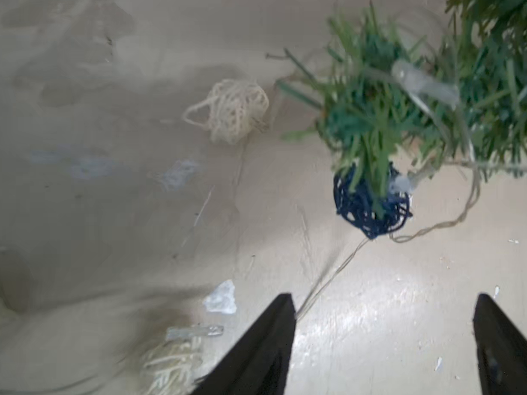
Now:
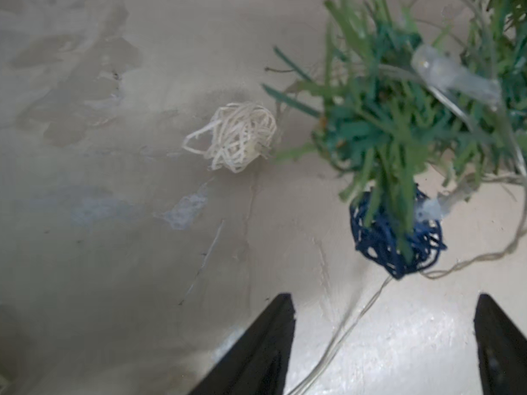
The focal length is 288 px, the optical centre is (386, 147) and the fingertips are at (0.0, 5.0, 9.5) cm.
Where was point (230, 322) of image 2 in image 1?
[219, 273]
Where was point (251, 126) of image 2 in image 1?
[246, 102]
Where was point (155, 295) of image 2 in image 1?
[151, 247]
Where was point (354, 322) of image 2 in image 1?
[330, 278]
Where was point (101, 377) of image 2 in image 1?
[102, 315]
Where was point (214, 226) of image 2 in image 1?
[206, 189]
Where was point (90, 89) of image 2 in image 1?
[84, 53]
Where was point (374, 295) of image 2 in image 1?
[348, 256]
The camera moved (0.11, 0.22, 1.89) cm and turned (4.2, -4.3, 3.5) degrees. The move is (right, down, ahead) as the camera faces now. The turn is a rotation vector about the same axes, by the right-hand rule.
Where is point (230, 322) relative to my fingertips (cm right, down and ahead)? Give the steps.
Same point in image 1: (219, 273)
Lens distortion: small
Without the rotation = (219, 273) rotated by (-4.2, 4.3, -3.5) degrees = (250, 303)
Parallax in x = 250 - 230 = 20 px
Pixels from centre = 250 - 386 = -136 px
Depth = (focal length * move right - pixels from centre * move ahead) / parallax = (288 * 0.11 - (-136) * 1.89) / 20 = (31.68 - (-257.04)) / 20 = 288.72 / 20 = 14.4 cm
Right of the camera ~ -7.8 cm
Down from the camera ~ 8.2 cm
From the fingertips = (right, down, depth) - fingertips = (-7.8, 8.2, 14.4) - (0.0, 5.0, 9.5) = (-7.8, 3.2, 4.9) cm
If I closed now, would that point be between the fingertips? no
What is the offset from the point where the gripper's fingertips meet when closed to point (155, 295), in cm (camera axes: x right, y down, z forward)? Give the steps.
Same point in image 1: (151, 247)
Lens distortion: small
Without the rotation = (151, 247) rotated by (-4.2, 4.3, -3.5) degrees = (186, 278)
Parallax in x = 186 - 155 = 31 px
Pixels from centre = 186 - 386 = -200 px
Depth = (focal length * move right - pixels from centre * move ahead) / parallax = (288 * 0.11 - (-200) * 1.89) / 31 = (31.68 - (-378)) / 31 = 409.68 / 31 = 13.2 cm
Right of the camera ~ -10.6 cm
Down from the camera ~ 6.4 cm
From the fingertips = (right, down, depth) - fingertips = (-10.6, 6.4, 13.2) - (0.0, 5.0, 9.5) = (-10.6, 1.4, 3.7) cm
If I closed now, would that point be between the fingertips? no
